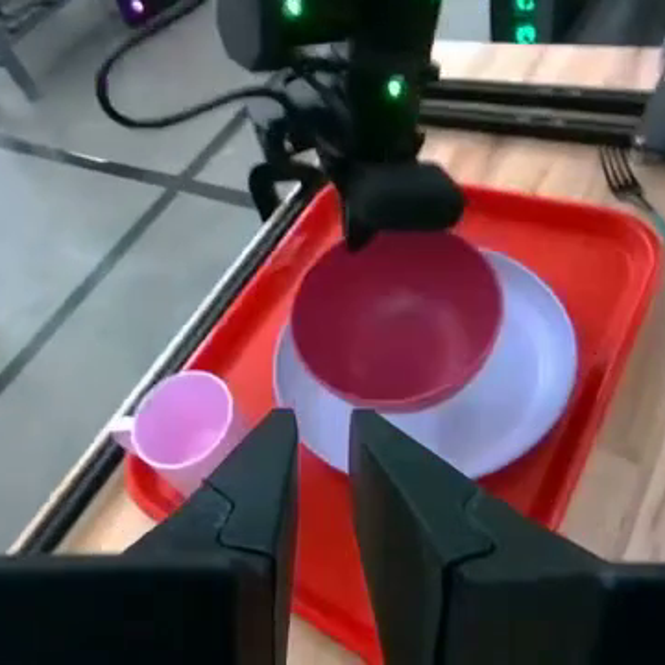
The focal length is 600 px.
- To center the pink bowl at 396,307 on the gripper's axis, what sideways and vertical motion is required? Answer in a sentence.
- It's 0.08 m to the right and 0.08 m down in the gripper's frame.
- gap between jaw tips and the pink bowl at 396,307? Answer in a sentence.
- I'd put it at 0.37 m.
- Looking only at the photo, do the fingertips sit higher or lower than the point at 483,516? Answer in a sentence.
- The fingertips are higher in the photo.
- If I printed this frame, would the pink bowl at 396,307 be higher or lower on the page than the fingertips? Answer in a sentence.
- In the frame, the pink bowl at 396,307 appears higher than the fingertips.
